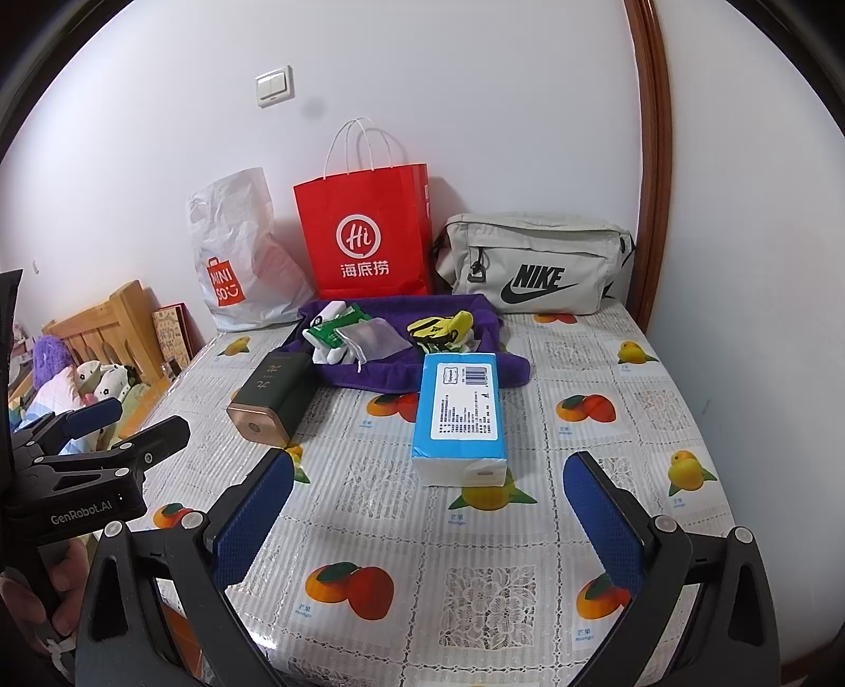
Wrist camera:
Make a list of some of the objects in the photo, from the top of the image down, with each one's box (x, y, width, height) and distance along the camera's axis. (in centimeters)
- red paper bag: [294, 150, 138, 150]; 54.6 cm
- white plastic bag: [187, 168, 127, 164]; 52.9 cm
- white Nike bag: [437, 213, 197, 101]; 53.5 cm
- purple towel: [283, 295, 247, 99]; 42.7 cm
- green packet: [306, 304, 65, 45]; 47.1 cm
- yellow and black glove: [407, 311, 66, 42]; 48.3 cm
- dark green box: [227, 350, 91, 98]; 34.5 cm
- blue and white box: [411, 353, 96, 134]; 30.0 cm

